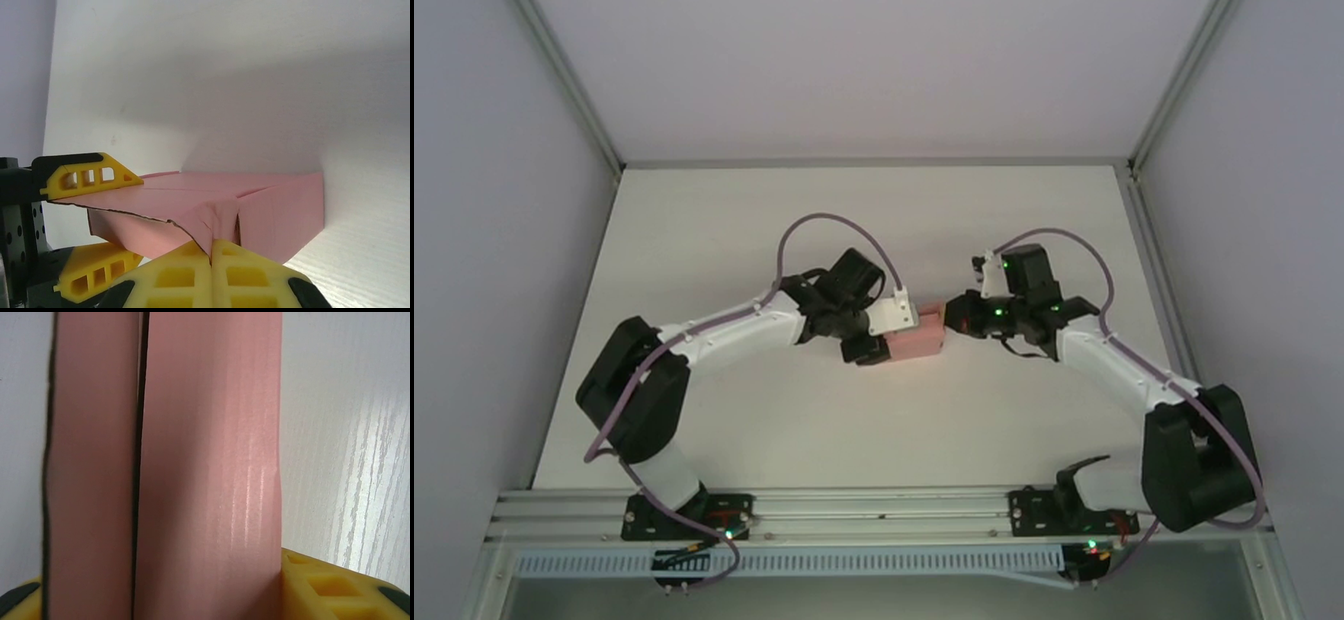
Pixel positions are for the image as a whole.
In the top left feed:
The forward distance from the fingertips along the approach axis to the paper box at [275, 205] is 0.035 meters.
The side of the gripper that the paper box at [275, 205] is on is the right.
